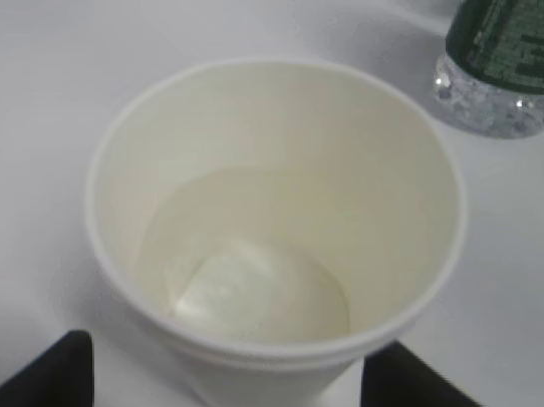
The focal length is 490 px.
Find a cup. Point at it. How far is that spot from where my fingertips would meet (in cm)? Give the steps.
Where the fingertips would meet: pixel (231, 353), depth ≈ 12.0 cm
Cup: pixel (297, 159), depth ≈ 14.1 cm
Forward = object depth − fingertip depth = 14.1 − 12.0 = 2.1 cm
Right of the fingertips ≈ 1.9 cm
Down from the fingertips ≈ -5.0 cm
Total distance = √(forward² + right² + down²) = √(2.1² + 1.9² + (-5.0)²) = 5.7 cm
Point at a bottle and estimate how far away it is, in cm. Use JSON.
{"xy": [489, 75], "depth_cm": 21.0}
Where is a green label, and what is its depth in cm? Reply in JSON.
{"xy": [496, 35], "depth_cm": 19.8}
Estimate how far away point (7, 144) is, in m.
0.221
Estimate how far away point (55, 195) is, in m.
0.204
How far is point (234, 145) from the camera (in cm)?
13.7
